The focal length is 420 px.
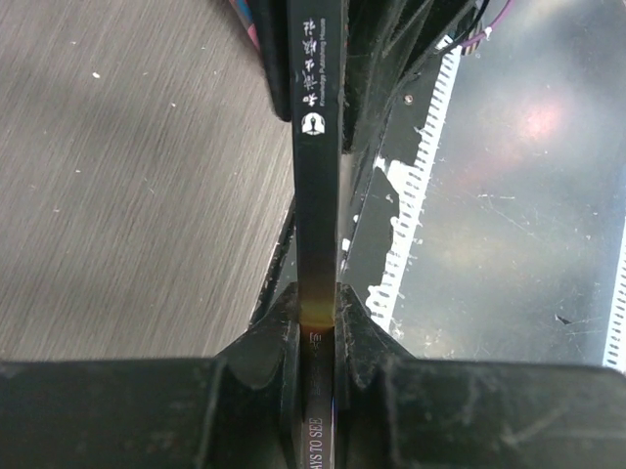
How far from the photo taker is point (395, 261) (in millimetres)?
440

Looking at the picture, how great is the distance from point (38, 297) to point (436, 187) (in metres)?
0.39

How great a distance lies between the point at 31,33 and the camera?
331 millimetres

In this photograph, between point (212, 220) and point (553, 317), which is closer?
point (212, 220)

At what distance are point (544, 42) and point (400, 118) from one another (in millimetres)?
275

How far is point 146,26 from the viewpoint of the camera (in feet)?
1.20

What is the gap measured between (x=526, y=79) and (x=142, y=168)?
1.584ft

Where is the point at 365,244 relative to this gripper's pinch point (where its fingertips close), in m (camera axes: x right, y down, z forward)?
(0.053, -0.008, 0.278)

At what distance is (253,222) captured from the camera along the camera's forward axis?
0.39m

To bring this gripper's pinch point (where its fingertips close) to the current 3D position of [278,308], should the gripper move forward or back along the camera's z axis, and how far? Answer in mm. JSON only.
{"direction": "back", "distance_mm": 37}

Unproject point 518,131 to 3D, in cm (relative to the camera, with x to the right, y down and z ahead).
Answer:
(26.1, -13.1, 52.7)

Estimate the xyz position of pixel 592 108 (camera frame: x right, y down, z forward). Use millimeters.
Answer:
(398, -179, 588)

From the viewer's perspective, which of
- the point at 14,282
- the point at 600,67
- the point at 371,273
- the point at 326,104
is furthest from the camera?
the point at 600,67

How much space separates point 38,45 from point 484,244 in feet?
1.55

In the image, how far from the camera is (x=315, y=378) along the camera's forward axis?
10.8 centimetres

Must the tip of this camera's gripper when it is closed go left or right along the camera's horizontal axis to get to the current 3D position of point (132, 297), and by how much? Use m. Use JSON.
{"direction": "left", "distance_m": 0.146}

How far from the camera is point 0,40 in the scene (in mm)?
322

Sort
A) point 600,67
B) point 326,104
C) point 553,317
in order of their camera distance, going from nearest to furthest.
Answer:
point 326,104, point 553,317, point 600,67

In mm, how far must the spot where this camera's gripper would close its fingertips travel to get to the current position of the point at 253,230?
245

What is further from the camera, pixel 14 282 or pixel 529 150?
pixel 529 150

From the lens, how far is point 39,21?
0.33m

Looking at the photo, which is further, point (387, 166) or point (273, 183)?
point (387, 166)

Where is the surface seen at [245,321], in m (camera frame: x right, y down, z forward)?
(-0.060, 0.078, 0.377)

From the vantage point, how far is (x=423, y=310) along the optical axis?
1.472ft

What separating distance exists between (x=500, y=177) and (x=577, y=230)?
14.8 centimetres

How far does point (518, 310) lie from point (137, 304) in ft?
1.38

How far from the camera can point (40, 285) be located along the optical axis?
320 mm
